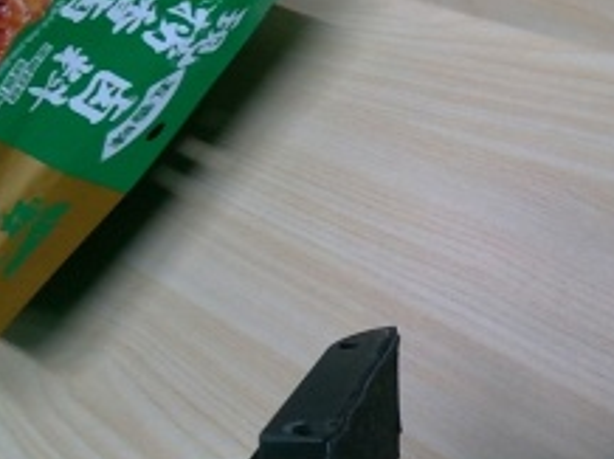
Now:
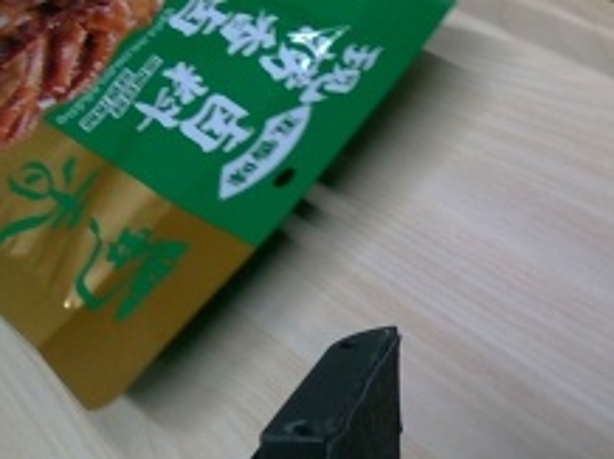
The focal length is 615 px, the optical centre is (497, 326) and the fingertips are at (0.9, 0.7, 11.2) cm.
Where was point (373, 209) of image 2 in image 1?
[248, 158]
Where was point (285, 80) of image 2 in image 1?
[167, 51]
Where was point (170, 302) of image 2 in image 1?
[49, 254]
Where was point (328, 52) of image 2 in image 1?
[205, 21]
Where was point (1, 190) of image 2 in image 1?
out of view
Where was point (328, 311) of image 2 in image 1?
[205, 251]
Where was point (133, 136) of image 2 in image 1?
[26, 117]
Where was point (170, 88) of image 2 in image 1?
[59, 70]
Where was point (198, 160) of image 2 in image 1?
[85, 131]
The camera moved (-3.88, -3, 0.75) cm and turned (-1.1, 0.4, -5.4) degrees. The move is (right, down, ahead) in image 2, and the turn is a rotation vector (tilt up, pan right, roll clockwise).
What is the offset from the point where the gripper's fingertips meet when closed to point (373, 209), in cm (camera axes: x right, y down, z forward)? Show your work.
Same point in image 1: (248, 158)
Lens distortion: small
With the camera's turn undone = (248, 158) rotated by (1.1, -0.4, 5.4) degrees = (259, 122)
Shift in x = 259 - 373 = -114 px
Pixels from centre = 259 - 497 = -238 px
Depth = (focal length * move right - pixels from centre * move ahead) / shift = (615 * (-3.88) - (-238) * 0.75) / (-114) = (-2386.2 - (-178.5)) / (-114) = -2207.7 / (-114) = 19.4 cm
Right of the camera = (x - centre x) * depth / focal length = (373 - 497) * 19.4 / 615 = -3.9 cm
Down from the camera = (y - centre y) * depth / focal length = (209 - 326) * 19.4 / 615 = -3.7 cm
From the fingertips = (right, down, depth) - fingertips = (-3.9, -3.7, 19.4) - (0.9, 0.7, 11.2) = (-4.8, -4.4, 8.2) cm
Between the fingers? no
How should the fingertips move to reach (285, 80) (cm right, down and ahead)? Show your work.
Same point in image 1: (167, 51)
Lens distortion: small
With the camera's turn undone = (167, 51) rotated by (1.1, -0.4, 5.4) degrees = (187, 5)
Shift in x = 187 - 285 = -98 px
Pixels from centre = 187 - 497 = -310 px
Depth = (focal length * move right - pixels from centre * move ahead) / shift = (615 * (-3.88) - (-310) * 0.75) / (-98) = (-2386.2 - (-232.5)) / (-98) = -2153.7 / (-98) = 22.0 cm
Right of the camera = (x - centre x) * depth / focal length = (285 - 497) * 22.0 / 615 = -7.6 cm
Down from the camera = (y - centre y) * depth / focal length = (80 - 326) * 22.0 / 615 = -8.8 cm
From the fingertips = (right, down, depth) - fingertips = (-7.6, -8.8, 22.0) - (0.9, 0.7, 11.2) = (-8.5, -9.5, 10.8) cm
Between the fingers? no
